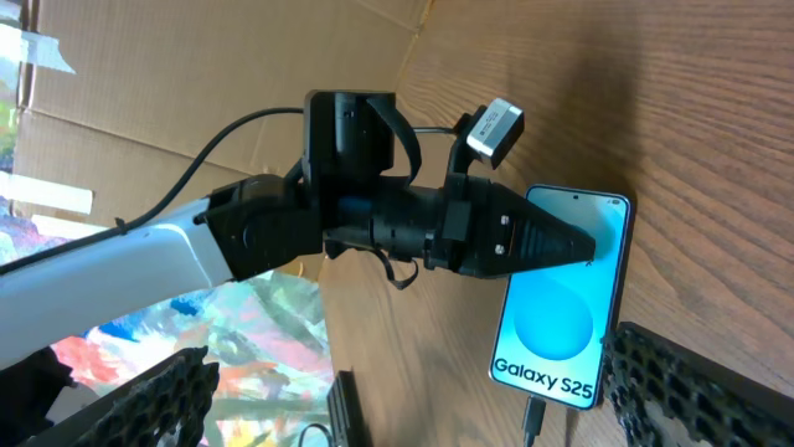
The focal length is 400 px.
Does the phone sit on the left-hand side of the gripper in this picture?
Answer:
No
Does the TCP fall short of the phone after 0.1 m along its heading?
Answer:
Yes
